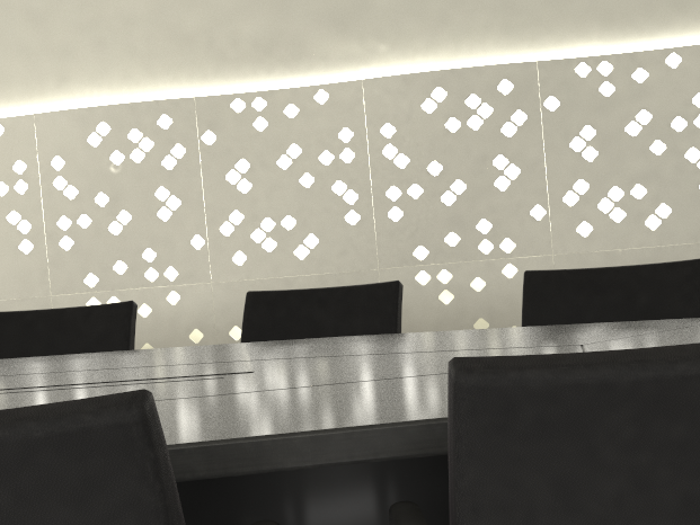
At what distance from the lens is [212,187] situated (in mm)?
3536

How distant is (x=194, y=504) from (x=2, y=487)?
62 centimetres

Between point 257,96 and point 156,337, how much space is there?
925mm

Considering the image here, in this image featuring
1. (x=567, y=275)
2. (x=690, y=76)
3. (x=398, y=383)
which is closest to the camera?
(x=398, y=383)

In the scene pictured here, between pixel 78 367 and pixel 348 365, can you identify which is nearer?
pixel 348 365

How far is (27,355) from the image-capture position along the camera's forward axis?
8.67ft

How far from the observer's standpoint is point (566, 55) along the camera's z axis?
3.36m

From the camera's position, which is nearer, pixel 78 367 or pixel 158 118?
pixel 78 367

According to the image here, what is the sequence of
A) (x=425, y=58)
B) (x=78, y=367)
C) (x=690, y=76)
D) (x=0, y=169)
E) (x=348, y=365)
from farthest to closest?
(x=0, y=169) → (x=425, y=58) → (x=690, y=76) → (x=78, y=367) → (x=348, y=365)

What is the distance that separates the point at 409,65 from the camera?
346 cm

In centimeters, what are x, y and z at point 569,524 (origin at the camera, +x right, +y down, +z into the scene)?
(19, 22, 84)

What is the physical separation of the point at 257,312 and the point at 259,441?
4.73 ft

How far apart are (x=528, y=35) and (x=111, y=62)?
1492 millimetres

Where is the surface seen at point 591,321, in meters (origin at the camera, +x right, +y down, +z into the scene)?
(0.55, 0.13, 2.24)

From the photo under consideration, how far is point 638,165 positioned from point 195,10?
5.39ft

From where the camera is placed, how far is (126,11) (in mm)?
3646

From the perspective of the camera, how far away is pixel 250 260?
3504 millimetres

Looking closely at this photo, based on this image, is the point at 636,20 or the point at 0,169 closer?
the point at 636,20

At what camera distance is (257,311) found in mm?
2530

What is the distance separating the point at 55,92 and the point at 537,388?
323 cm

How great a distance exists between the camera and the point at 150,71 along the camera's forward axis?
11.9 ft

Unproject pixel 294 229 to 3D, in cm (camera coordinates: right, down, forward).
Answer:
(-19, -11, 347)

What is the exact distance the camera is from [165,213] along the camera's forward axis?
144 inches
